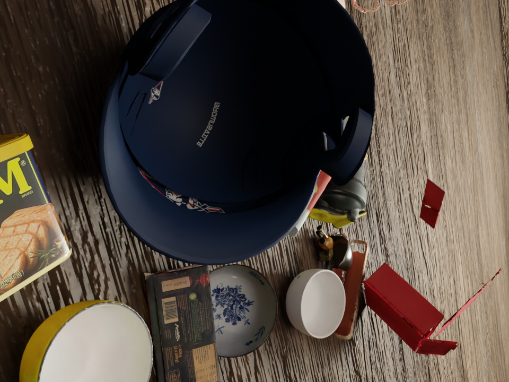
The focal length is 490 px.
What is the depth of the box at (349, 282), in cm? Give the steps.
Edges: (355, 239), (339, 338)
Physical size ≈ 17.9 cm
Size in pixels = sqrt((355 - 339)^2 + (338 - 239)^2) = 100 px
Depth = focal length * physical size / size in pixels = 490 * 17.9 / 100 = 87.7 cm
